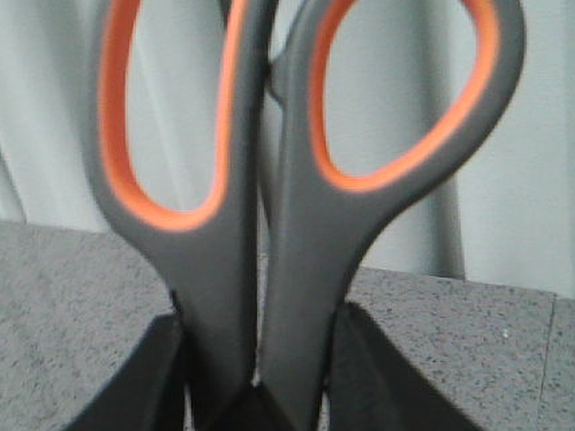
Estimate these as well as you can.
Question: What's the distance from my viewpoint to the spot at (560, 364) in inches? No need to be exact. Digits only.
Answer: 16

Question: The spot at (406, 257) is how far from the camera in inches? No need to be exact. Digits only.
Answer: 20

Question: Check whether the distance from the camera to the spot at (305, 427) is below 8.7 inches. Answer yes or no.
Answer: Yes.

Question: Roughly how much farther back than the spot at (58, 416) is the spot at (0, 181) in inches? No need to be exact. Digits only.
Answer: 9

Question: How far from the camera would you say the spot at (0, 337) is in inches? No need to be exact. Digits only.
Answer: 20

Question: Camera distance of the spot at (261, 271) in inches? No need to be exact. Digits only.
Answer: 14

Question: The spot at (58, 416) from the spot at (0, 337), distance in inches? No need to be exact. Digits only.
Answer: 5

